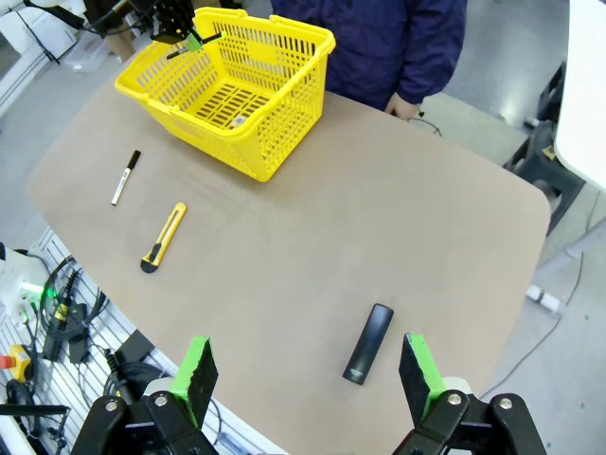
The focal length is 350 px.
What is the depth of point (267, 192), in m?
0.61
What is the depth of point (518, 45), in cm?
190.5
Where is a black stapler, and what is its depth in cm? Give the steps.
Position in the image: (368, 342)
Edge pixels: (352, 381), (385, 306)
Size in the image = √((385 − 352)² + (381 − 306)²) = 82 px
Physical size ≈ 11.1 cm
Depth = focal length × physical size / size in the image = 350 × 11.1 / 82 = 47.4 cm
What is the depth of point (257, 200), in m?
0.60
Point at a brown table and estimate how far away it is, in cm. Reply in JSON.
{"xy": [311, 237], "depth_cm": 56.3}
